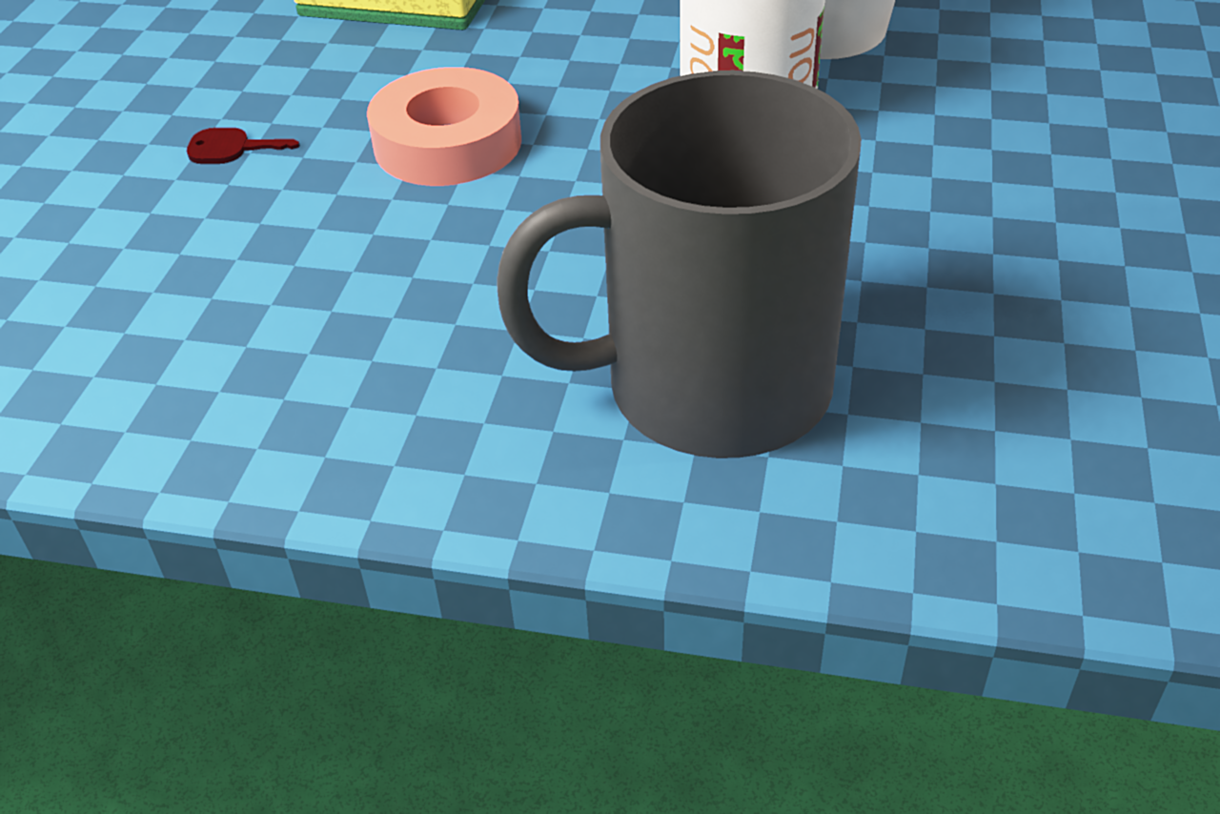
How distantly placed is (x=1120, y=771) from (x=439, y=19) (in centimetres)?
78.0

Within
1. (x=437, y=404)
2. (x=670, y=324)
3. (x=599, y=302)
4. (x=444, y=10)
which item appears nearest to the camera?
(x=670, y=324)

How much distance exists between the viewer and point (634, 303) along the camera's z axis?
41.2 cm

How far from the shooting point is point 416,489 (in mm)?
436

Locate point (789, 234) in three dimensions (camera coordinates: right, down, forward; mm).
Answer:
(52, -50, 380)

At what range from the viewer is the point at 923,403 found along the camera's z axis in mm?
456

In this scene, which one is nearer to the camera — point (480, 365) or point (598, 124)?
point (480, 365)

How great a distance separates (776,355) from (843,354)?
0.236 ft

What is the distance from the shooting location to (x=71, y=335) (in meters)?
0.498

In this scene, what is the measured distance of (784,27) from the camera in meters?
0.535

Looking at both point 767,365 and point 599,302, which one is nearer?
point 767,365

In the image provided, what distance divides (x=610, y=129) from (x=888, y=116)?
226 mm

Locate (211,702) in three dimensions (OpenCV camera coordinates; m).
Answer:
(-0.336, 0.249, 1.109)

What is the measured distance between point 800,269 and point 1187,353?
0.170m

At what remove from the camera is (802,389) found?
0.429m

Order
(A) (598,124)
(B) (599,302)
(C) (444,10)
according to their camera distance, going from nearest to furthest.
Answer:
(B) (599,302) → (A) (598,124) → (C) (444,10)

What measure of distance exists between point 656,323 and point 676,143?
0.070 m

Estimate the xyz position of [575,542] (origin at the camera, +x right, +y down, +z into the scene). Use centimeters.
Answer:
(-1.1, 4.3, 41.7)

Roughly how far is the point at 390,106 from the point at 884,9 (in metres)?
0.235

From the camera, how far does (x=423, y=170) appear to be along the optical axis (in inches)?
21.92

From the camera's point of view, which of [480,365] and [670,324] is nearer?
[670,324]

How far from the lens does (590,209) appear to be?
1.312 feet

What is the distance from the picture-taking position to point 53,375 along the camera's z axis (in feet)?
1.584
